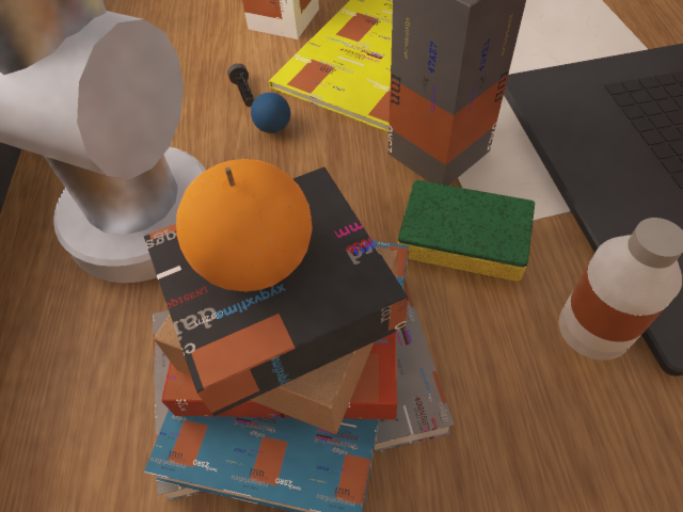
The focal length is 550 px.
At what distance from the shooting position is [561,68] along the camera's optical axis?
607mm

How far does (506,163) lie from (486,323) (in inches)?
7.13

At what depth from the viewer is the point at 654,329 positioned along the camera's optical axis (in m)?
0.428

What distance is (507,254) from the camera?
17.85 inches

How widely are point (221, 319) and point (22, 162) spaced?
42.9 centimetres

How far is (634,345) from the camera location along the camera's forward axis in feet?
1.431

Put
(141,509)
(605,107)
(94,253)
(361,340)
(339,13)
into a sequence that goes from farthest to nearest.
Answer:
(339,13), (605,107), (94,253), (141,509), (361,340)

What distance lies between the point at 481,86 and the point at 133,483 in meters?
0.408

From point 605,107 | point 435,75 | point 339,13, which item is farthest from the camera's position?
point 339,13

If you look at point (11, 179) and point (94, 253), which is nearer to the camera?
point (94, 253)

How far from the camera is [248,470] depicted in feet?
1.151

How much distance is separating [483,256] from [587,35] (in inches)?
14.75

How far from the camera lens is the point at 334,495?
13.39 inches

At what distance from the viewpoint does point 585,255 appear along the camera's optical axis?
0.485 m

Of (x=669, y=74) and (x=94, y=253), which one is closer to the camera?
(x=94, y=253)

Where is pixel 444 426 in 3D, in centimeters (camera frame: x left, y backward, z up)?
(-7.2, -38.5, -11.9)

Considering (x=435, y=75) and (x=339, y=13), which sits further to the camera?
(x=339, y=13)

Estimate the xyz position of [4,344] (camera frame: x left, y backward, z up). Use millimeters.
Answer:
(282, -463, -74)

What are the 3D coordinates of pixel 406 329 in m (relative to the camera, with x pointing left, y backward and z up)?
(-0.050, -0.429, -0.057)

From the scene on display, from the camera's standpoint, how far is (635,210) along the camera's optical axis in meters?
0.493

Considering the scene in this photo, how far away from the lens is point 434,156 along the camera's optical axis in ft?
1.660

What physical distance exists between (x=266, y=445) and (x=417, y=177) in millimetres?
301

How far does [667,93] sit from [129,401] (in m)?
0.597
